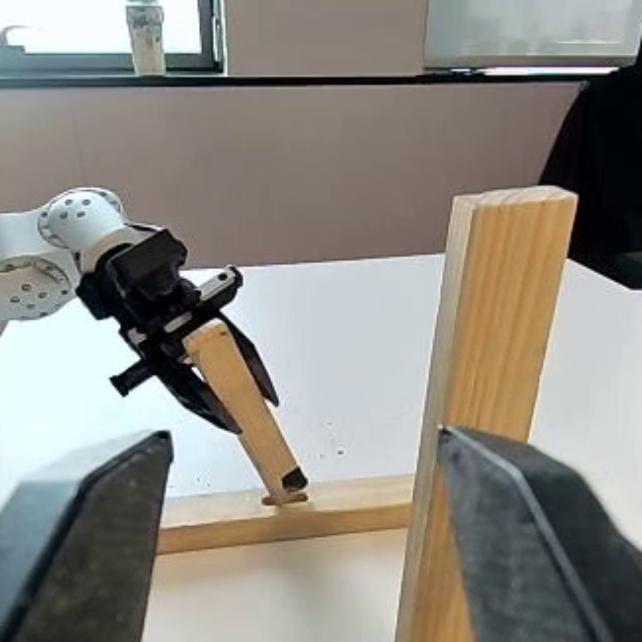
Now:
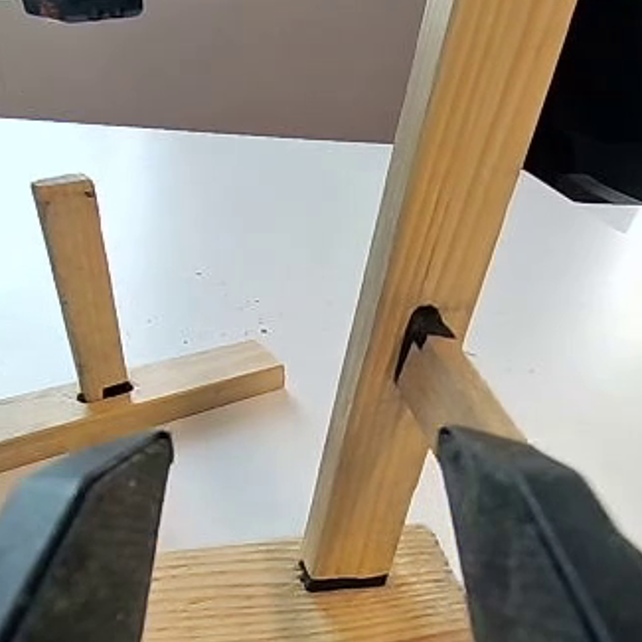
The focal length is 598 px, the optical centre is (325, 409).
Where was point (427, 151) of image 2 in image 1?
[463, 343]
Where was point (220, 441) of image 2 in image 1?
[307, 569]
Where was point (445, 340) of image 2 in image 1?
hidden
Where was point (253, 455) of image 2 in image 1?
[339, 581]
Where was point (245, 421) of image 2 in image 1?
[329, 548]
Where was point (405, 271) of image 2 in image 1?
hidden
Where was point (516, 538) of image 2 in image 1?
on the gripper
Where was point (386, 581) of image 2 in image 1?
out of view
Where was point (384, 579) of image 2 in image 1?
out of view
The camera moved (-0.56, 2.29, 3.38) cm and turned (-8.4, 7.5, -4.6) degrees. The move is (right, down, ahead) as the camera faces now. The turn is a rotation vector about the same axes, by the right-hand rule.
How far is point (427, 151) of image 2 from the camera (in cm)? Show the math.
Same point in image 1: (463, 343)
Lens distortion: small
Corrected for the turn = (463, 343) rotated by (8.4, -7.5, 4.6) degrees = (393, 263)
Disparity in y = 263 − 151 = 112 px
Pixels from centre = 263 − 409 = -146 px
Depth = (focal length × move down − pixels from centre × move ahead) / disparity = (598 × 2.29 − (-146) × 3.38) / 112 = (1369.42 − (-493.48)) / 112 = 1862.9 / 112 = 16.6 cm
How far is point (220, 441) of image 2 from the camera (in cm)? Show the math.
Same point in image 1: (307, 569)
Lens distortion: small
Corrected for the turn = (307, 569) rotated by (8.4, -7.5, 4.6) degrees = (220, 474)
Disparity in y = 474 − 441 = 33 px
Pixels from centre = 474 − 409 = 65 px
Depth = (focal length × move down − pixels from centre × move ahead) / disparity = (598 × 2.29 − 65 × 3.38) / 33 = (1369.42 − 219.7) / 33 = 1149.72 / 33 = 34.8 cm
